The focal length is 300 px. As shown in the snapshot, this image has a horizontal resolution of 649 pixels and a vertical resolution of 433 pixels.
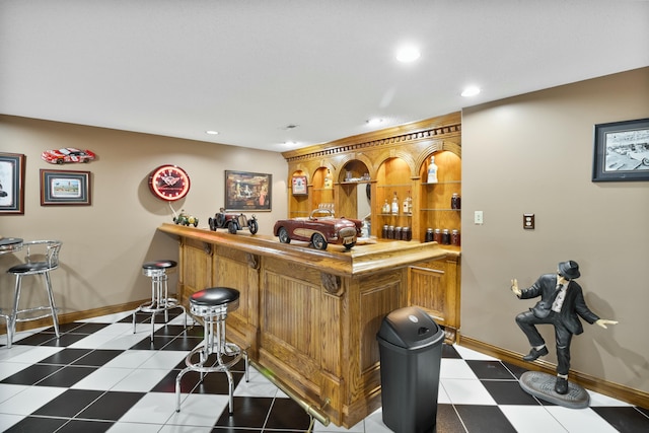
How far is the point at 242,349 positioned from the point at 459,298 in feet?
7.27

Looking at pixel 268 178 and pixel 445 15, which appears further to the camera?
pixel 268 178

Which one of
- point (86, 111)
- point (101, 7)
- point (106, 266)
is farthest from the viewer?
point (106, 266)

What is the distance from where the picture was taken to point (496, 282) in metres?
2.85

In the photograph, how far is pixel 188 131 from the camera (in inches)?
160

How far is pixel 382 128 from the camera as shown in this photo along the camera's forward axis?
3.94 m

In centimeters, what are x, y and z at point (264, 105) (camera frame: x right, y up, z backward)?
(-60, 110, -302)

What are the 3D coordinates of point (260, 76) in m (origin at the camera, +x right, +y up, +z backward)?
(-0.49, 1.08, -2.34)

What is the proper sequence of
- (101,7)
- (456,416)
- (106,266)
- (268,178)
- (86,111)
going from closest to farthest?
(101,7) < (456,416) < (86,111) < (106,266) < (268,178)

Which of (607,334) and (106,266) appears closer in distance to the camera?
(607,334)

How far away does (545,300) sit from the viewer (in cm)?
237

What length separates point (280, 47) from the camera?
1897 mm

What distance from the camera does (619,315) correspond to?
224 cm

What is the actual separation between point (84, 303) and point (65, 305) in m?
0.18

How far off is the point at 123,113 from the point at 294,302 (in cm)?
276

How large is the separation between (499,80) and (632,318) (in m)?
2.01

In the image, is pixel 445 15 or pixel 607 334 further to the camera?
pixel 607 334

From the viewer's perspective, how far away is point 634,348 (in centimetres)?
220

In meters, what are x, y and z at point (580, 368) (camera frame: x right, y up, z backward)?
(2.03, -1.20, -2.41)

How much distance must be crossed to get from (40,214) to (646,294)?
5771 mm

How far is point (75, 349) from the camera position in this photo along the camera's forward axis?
301 cm

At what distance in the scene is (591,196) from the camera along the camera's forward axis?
92.4 inches

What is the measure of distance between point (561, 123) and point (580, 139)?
0.19 m
